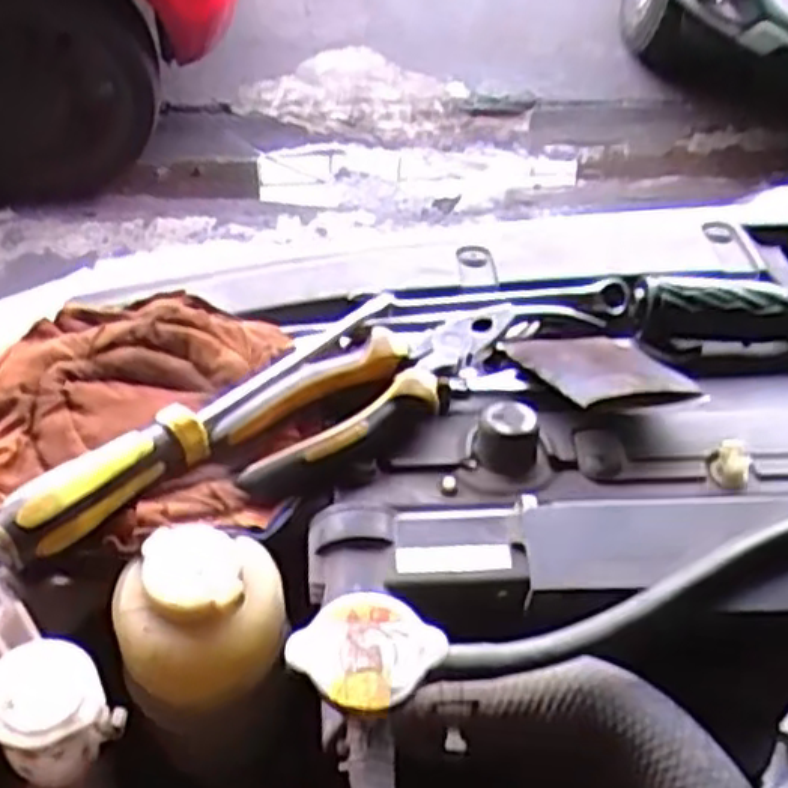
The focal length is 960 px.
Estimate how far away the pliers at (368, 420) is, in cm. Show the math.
Edges: (260, 496), (517, 310)
Real span across the view ~ 16.1 cm
Span in pixels = sqrt((517 - 260)**2 + (496 - 310)**2) = 317 px
Distance = focal length * real span / span in pixels = 960 * 16.1 / 317 = 48.8 cm
